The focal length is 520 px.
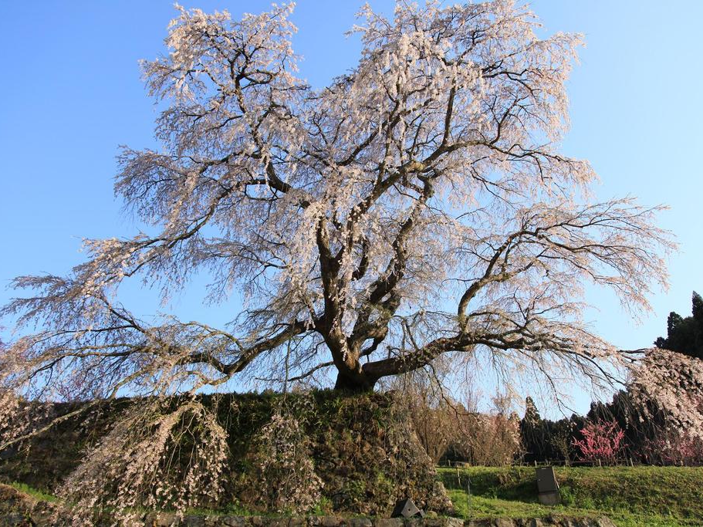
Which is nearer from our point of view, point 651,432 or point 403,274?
point 403,274

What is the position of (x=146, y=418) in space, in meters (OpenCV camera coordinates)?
(-2.50, 1.89, 6.23)

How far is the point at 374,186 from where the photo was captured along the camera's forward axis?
7985 mm

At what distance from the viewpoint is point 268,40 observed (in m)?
7.84

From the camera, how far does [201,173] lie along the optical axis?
818cm

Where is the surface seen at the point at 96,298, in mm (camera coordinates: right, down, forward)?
(-3373, 459, 6761)

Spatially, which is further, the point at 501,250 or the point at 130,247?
the point at 501,250

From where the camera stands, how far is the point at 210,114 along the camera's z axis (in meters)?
8.28

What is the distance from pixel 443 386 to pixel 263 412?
3.00 m

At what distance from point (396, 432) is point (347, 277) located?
3085mm

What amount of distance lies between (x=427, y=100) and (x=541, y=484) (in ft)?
27.8

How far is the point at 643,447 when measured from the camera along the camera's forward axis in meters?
16.5

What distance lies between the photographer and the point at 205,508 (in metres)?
7.49

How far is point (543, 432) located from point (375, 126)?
15.1 meters

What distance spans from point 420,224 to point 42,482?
7.26 m

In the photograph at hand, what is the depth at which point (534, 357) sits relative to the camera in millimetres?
8012

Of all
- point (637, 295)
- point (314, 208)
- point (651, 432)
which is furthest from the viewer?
point (651, 432)

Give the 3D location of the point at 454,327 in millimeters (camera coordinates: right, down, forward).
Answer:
(1652, 1024, 8286)

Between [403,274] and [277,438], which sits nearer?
[277,438]

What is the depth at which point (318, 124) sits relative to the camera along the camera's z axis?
29.2 ft

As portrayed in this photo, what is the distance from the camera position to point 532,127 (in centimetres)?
929

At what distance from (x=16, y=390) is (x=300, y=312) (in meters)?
4.13

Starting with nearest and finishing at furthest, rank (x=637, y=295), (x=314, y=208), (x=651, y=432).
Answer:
(x=314, y=208)
(x=637, y=295)
(x=651, y=432)
